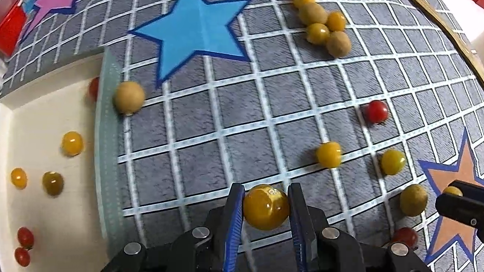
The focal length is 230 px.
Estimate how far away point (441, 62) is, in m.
0.219
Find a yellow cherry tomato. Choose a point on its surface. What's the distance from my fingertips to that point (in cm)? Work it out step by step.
Where the fingertips would meet: pixel (265, 190), depth ≈ 13.1 cm
Yellow cherry tomato: pixel (264, 202), depth ≈ 10.7 cm
Ahead = object depth − fingertip depth = 10.7 − 13.1 = -2.4 cm
Right of the fingertips ≈ 0.0 cm
Down from the fingertips ≈ 0.0 cm
Straight-line distance = √(ahead² + right² + down²) = √((-2.4)² + 0.0² + 0.0²) = 2.4 cm
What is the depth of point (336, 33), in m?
0.185
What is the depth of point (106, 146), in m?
0.136
